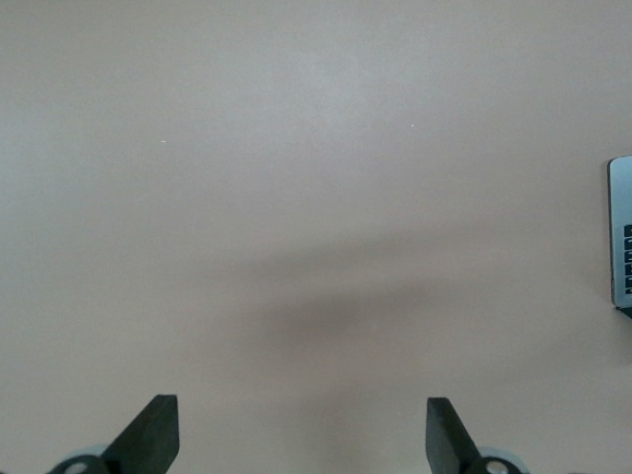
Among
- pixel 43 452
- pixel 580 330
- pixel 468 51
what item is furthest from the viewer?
pixel 43 452

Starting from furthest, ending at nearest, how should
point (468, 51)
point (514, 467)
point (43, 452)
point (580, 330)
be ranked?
point (43, 452)
point (580, 330)
point (468, 51)
point (514, 467)

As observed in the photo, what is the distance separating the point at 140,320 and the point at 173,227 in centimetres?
14.8

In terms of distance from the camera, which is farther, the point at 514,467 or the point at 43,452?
the point at 43,452

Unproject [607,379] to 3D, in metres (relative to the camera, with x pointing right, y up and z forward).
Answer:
(0.429, -0.209, 0.598)

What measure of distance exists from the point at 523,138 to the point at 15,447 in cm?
87.9

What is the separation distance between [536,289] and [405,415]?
265mm

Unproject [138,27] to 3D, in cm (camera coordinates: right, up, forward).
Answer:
(-22.3, 26.2, 53.9)

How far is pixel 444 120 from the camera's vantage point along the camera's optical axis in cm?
54.2

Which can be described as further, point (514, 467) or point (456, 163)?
point (456, 163)

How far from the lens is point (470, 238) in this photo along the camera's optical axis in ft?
1.868

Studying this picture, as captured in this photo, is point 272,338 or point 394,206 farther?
point 272,338

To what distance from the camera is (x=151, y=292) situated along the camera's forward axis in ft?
1.991

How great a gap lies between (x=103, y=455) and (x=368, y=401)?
0.556 meters

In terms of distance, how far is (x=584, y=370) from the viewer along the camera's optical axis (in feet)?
1.959

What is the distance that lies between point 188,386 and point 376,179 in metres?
0.409

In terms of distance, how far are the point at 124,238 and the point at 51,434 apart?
344mm

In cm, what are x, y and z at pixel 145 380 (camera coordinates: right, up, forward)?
(-25.5, -21.5, 63.5)

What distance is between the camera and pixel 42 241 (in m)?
0.600

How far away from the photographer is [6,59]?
21.85 inches

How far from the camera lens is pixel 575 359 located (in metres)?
0.595

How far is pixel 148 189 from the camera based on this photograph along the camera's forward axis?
0.579 meters

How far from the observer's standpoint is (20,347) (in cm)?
63.4
